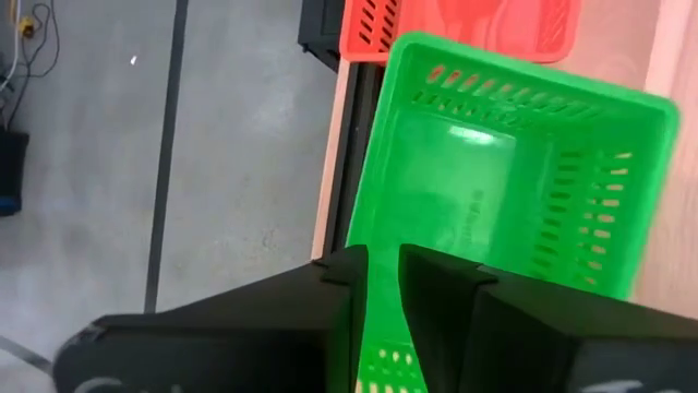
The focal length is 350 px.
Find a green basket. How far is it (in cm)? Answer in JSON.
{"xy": [517, 157], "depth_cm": 19.0}
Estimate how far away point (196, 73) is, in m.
1.405
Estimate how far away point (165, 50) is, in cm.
146.4
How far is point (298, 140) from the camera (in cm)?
120.3
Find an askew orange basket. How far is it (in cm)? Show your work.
Location: (525, 28)
Endpoints: (341, 32), (575, 32)
Span in the image = 575 - 341 = 234 px
Real span ≈ 12.2 cm
Distance = focal length * real span / span in the image = 350 * 12.2 / 234 = 18.2 cm
